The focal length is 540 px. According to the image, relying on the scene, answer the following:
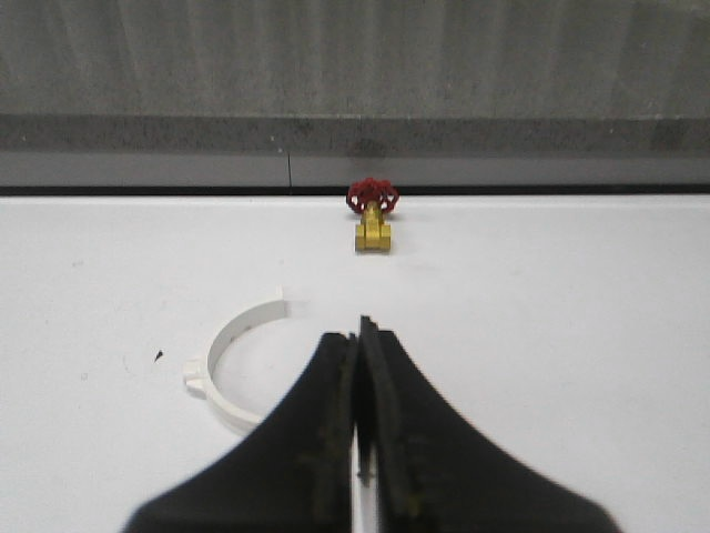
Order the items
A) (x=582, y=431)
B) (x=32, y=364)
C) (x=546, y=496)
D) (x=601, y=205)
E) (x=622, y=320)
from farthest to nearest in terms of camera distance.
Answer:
(x=601, y=205)
(x=622, y=320)
(x=32, y=364)
(x=582, y=431)
(x=546, y=496)

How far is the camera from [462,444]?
0.248ft

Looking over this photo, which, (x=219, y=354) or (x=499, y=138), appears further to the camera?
(x=499, y=138)

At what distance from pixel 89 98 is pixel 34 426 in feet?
1.14

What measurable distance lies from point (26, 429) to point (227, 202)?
0.29 meters

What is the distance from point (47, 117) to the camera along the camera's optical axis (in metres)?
0.54

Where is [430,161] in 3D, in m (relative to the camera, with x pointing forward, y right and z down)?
(0.578, 0.080, -0.085)

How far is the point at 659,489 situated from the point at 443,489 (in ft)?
1.11

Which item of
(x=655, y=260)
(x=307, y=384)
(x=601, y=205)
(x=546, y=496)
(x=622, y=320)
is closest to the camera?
(x=546, y=496)

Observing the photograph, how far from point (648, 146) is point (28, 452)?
23.37 inches

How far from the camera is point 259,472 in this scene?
67 mm

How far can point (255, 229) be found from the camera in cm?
54.6

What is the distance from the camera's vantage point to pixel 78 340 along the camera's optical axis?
42.4 centimetres

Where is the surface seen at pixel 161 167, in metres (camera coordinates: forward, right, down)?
(0.577, -0.206, -0.079)

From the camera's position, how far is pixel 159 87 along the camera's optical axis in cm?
58.3

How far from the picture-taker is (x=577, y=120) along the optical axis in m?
0.54

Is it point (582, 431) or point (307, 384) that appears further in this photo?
point (582, 431)

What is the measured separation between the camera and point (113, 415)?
36.9 cm

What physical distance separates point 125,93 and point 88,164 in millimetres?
84

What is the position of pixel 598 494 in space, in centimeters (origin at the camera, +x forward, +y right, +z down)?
(32.8, 14.5, 15.1)

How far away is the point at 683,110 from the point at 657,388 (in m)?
0.31

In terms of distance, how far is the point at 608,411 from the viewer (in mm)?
374

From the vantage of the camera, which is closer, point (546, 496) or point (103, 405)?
point (546, 496)
